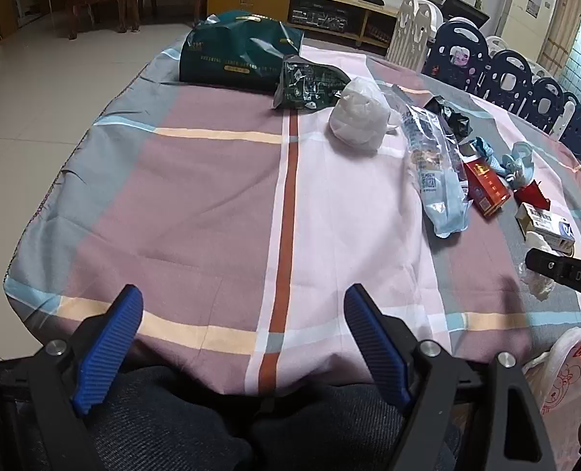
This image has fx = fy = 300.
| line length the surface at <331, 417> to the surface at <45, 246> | 0.211 m |
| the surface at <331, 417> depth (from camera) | 0.122 m |
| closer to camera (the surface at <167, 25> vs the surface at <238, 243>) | the surface at <238, 243> |
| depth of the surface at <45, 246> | 0.159 m |
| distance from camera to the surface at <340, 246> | 0.226 m |
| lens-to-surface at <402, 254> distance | 0.202 m |
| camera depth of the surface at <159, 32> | 1.708 m |
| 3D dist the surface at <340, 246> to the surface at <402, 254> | 0.049 m |
